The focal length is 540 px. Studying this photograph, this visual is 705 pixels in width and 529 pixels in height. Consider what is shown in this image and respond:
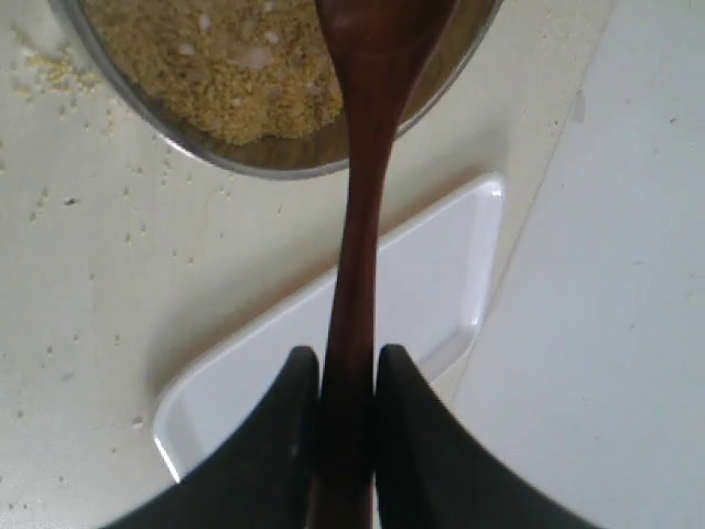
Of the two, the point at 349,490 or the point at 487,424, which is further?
the point at 487,424

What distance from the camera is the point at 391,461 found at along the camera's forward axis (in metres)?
0.089

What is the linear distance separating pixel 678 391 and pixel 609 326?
6.1 cm

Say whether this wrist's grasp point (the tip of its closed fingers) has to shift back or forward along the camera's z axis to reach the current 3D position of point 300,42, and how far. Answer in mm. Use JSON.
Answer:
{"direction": "forward", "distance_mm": 36}

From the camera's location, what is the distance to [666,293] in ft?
1.244

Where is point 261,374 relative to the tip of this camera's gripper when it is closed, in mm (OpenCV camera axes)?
(-48, 41, 180)

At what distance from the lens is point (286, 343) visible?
302 millimetres

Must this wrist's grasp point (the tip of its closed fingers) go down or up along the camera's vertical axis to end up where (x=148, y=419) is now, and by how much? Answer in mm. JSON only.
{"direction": "down", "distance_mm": 51}

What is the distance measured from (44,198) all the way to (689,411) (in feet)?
1.366

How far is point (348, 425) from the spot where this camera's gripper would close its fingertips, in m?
0.021

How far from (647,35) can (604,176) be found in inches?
3.76

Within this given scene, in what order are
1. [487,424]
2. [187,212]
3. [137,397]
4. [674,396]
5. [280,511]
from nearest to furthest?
[280,511] → [187,212] → [137,397] → [674,396] → [487,424]

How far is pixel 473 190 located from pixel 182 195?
0.201 metres

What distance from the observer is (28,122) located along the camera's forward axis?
0.529 ft

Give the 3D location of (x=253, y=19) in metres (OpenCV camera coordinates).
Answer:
(-0.025, -0.058, 0.143)

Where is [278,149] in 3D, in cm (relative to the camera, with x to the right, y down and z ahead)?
(-2.1, -2.7, 15.7)

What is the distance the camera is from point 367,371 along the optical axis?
10.4cm

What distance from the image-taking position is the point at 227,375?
11.06 inches

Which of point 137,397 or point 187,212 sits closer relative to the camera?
point 187,212

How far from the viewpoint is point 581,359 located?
1.438 ft

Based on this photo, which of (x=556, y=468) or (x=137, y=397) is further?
(x=556, y=468)

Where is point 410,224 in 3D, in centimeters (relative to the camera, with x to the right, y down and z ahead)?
(3.6, -1.1, 32.0)

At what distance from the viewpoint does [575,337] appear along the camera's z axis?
438 mm

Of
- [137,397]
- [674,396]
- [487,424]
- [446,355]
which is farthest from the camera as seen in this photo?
[487,424]

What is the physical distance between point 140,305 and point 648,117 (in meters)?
0.336

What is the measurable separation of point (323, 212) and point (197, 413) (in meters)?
0.122

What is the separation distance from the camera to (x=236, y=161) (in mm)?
138
